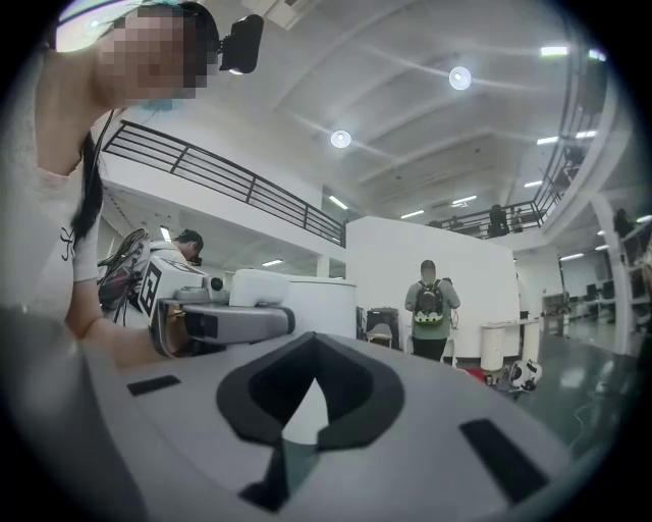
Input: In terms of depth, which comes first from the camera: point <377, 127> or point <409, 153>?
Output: point <377, 127>
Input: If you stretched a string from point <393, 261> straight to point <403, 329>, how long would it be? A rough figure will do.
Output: 1.5m
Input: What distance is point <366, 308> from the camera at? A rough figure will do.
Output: 3.6m
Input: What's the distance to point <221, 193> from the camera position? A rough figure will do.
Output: 2.4m
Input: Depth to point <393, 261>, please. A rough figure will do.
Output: 3.4m
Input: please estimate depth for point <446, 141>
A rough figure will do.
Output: 3.2m
